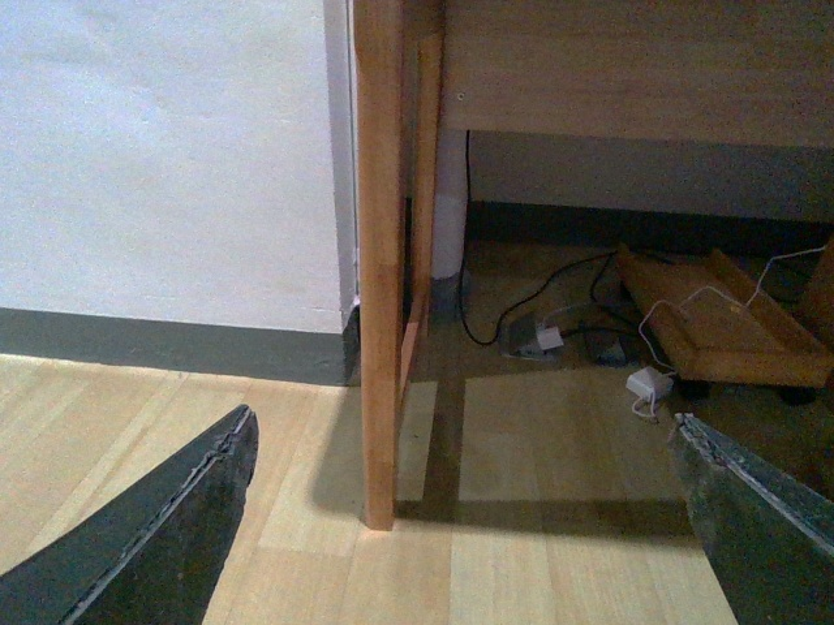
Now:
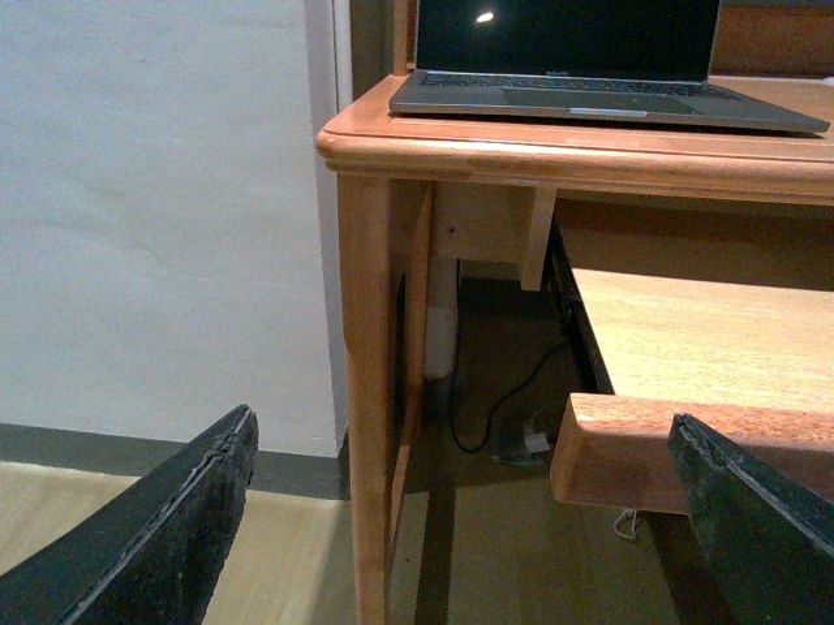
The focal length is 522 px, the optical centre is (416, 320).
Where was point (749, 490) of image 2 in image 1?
on the gripper
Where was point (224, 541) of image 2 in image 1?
on the gripper
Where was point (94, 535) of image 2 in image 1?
on the gripper
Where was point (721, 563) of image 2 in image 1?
on the gripper
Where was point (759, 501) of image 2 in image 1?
on the gripper
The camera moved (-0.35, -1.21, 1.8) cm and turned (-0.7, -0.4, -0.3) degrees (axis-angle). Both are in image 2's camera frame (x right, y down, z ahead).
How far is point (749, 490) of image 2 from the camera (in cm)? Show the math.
Match in image 1: it moves with the camera, so can't triangulate
Depth: about 8.0 cm
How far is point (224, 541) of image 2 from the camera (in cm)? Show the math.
Match in image 1: it moves with the camera, so can't triangulate
Depth: about 8.8 cm
